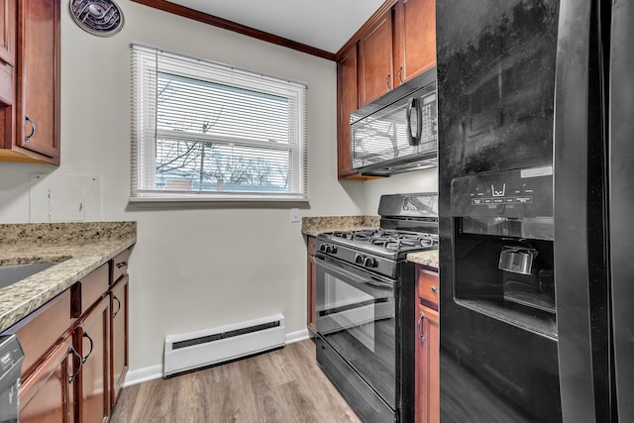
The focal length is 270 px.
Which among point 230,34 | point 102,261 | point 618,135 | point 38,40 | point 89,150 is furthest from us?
point 230,34

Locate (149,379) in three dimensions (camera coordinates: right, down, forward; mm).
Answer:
(-1137, 1140, 1854)

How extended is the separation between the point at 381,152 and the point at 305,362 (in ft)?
5.31

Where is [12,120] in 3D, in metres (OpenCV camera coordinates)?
(-1.33, -0.40, 1.20)

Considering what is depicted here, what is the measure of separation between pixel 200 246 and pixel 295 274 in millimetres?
814

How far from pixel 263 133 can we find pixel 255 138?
83mm

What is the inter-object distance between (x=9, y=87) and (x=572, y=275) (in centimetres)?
198

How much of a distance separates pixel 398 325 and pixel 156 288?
5.35 feet

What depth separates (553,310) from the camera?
58cm

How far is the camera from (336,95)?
8.38 ft

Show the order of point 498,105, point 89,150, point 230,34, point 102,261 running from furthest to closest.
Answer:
point 230,34 → point 89,150 → point 102,261 → point 498,105

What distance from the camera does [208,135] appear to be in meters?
2.06

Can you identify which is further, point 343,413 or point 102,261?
point 343,413

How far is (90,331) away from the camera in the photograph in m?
1.13

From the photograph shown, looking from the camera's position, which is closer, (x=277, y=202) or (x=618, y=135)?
(x=618, y=135)

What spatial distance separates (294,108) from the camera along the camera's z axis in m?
2.37

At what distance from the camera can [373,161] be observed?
74.9 inches

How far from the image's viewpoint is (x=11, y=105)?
47.2 inches

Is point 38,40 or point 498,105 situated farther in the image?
point 38,40

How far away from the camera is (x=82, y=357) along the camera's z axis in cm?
104

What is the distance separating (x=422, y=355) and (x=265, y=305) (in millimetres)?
1378

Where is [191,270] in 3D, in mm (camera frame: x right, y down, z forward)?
(-917, 435, 2006)

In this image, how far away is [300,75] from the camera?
2.39 meters
